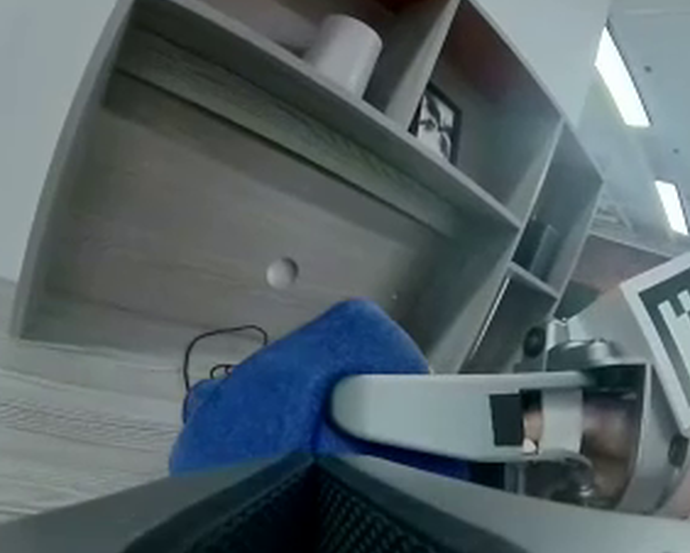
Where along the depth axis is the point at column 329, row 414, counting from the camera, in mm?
Approximately 148 millimetres.
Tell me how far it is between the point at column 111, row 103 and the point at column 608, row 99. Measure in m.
Approximately 3.652 metres.
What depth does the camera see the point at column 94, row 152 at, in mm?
Approximately 358 millimetres.
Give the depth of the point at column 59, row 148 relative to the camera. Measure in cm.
Approximately 24.1 centimetres.
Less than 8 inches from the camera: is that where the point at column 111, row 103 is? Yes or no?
No.
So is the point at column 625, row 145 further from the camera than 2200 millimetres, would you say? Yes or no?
Yes.
